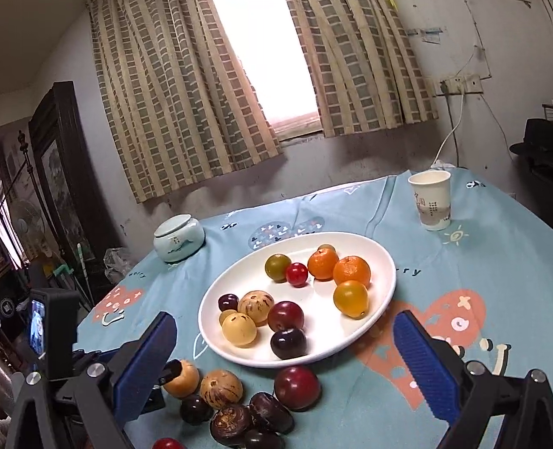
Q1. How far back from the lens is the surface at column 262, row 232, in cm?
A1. Roughly 58.0 centimetres.

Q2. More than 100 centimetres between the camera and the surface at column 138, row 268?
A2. No.

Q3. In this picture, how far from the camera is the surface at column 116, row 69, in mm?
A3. Depth: 1054 millimetres.

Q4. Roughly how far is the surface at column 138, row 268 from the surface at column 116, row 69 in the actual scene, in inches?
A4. Somewhere around 46.7 inches.

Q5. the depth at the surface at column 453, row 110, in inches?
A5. 33.9 inches or so.

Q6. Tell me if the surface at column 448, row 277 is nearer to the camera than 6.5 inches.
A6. No.

